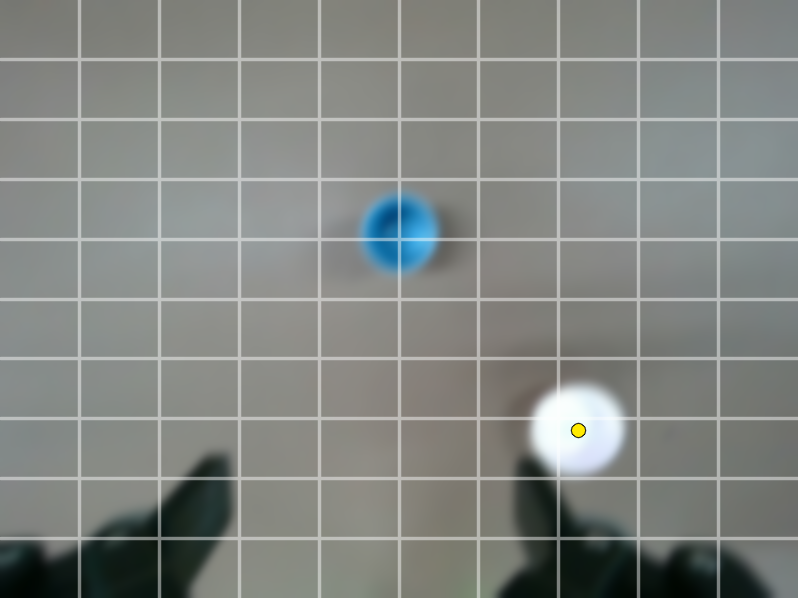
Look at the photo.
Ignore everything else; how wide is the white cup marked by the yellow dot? The white cup marked by the yellow dot has a width of 12.2 centimetres.
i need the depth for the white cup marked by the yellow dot From where the picture was taken, the white cup marked by the yellow dot is about 65.4 centimetres away.
